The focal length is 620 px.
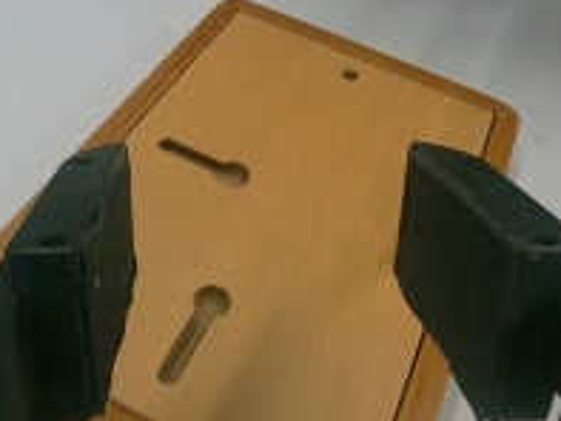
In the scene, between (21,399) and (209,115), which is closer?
(21,399)

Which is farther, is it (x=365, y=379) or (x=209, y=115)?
(x=209, y=115)

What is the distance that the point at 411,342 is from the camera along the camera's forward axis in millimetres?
166

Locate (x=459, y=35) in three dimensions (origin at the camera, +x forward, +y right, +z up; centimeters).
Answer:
(30.1, 8.4, 8.3)

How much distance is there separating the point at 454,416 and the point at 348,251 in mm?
55

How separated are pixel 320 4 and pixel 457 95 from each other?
0.093m

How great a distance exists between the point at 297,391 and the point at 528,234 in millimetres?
84

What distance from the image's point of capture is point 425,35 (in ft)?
0.970

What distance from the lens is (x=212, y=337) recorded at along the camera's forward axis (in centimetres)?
15.6

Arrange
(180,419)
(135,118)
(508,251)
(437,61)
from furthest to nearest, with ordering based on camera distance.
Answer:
(437,61), (135,118), (180,419), (508,251)

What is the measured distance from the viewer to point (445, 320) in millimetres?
98

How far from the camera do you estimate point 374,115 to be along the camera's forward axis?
0.728 ft

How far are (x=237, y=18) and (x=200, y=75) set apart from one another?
0.122 ft

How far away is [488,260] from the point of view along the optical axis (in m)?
0.087

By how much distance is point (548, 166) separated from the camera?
0.830ft

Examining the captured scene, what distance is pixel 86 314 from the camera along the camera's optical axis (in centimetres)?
7.5

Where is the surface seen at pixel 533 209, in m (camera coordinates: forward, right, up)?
(0.090, 0.035, 0.000)

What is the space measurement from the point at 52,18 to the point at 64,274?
0.213 m

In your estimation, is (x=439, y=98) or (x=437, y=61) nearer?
(x=439, y=98)

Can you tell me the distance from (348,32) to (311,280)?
0.152 meters

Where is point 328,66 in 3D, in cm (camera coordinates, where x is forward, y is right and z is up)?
(23.3, 1.7, 5.3)

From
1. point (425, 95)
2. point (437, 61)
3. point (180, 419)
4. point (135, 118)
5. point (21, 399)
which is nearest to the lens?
point (21, 399)

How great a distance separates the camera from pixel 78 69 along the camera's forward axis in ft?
0.775
